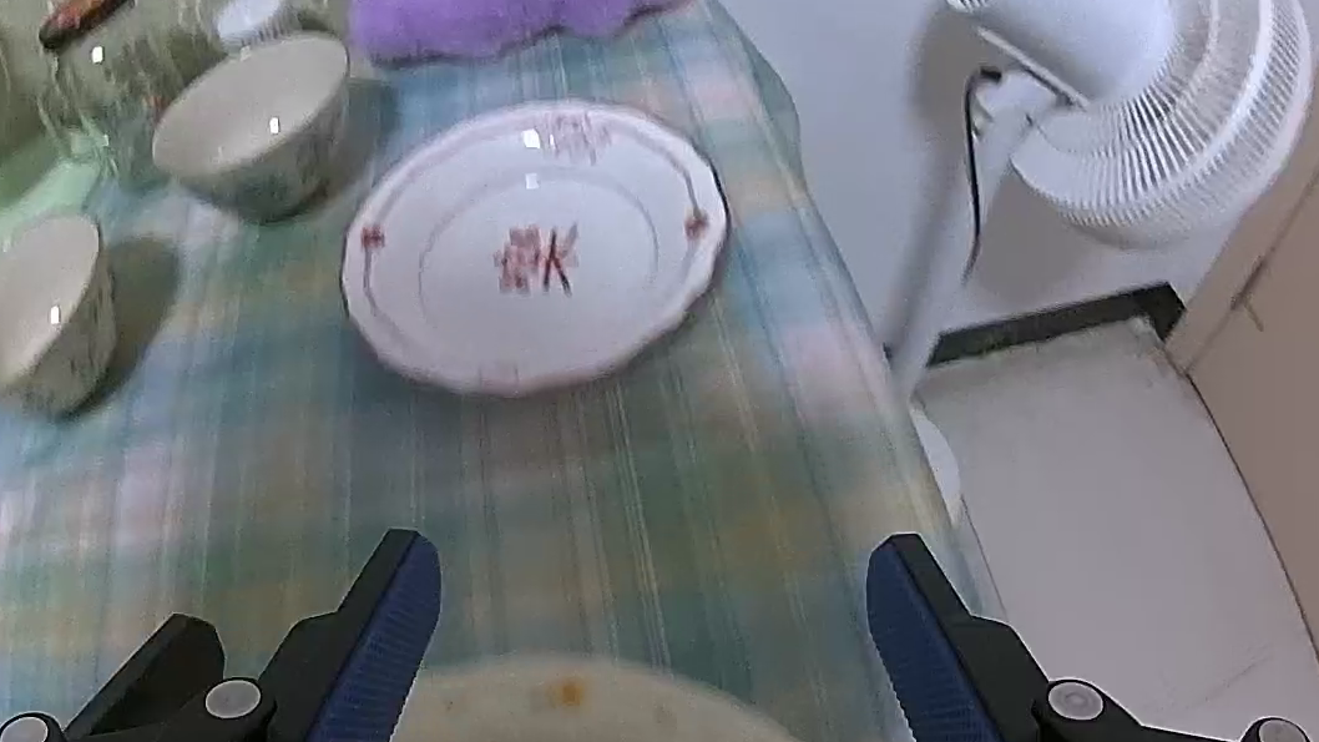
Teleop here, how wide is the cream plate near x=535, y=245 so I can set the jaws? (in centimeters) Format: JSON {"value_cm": 17.4}
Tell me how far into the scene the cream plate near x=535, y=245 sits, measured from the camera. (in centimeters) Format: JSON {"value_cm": 36.6}
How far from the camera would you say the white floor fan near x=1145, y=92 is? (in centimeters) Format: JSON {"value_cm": 43.5}
